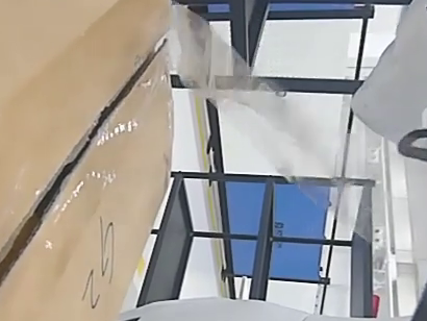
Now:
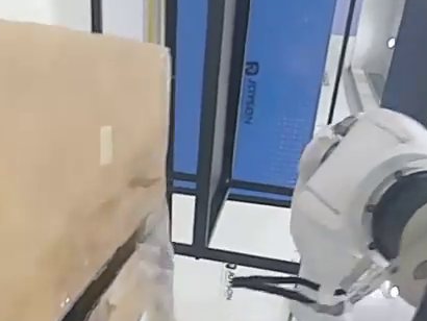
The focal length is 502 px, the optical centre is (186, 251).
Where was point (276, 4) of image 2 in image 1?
out of view
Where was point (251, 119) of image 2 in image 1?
out of view
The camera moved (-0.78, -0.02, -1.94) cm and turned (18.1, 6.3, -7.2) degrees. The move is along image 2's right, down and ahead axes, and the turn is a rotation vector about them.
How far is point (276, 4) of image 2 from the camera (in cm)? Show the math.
Match in image 1: out of view, so can't triangulate
Depth ≈ 278.3 cm
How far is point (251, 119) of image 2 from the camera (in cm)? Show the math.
Match in image 1: out of view, so can't triangulate
Depth ≈ 311.3 cm
